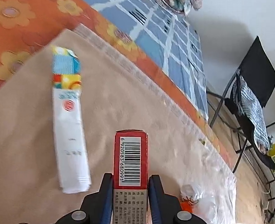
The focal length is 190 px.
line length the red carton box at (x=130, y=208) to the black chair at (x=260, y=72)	1.781 metres
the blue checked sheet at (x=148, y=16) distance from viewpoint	0.803 metres
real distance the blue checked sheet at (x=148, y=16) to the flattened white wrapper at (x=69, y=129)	0.766 metres
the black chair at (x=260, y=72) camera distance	1.413 metres
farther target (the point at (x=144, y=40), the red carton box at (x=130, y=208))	The point at (x=144, y=40)
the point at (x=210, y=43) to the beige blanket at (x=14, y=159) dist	1.809 metres
